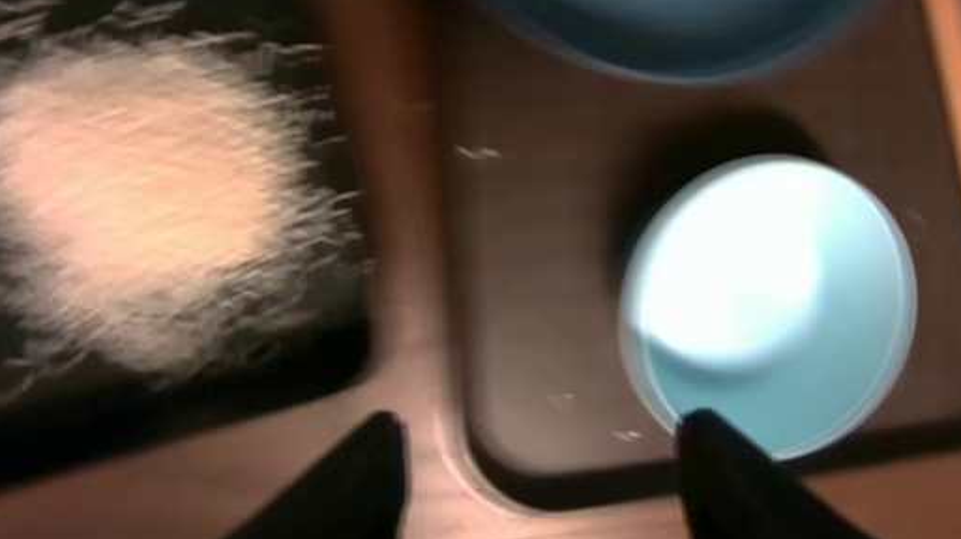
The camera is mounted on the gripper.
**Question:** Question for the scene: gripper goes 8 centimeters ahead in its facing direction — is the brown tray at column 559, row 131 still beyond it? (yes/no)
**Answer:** Yes.

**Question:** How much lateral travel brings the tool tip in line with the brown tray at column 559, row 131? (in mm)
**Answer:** That's 11 millimeters to the right.

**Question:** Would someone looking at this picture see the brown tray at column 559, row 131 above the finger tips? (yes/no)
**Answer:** Yes.

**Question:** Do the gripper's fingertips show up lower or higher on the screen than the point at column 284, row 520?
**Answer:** The gripper's fingertips are higher in the image.

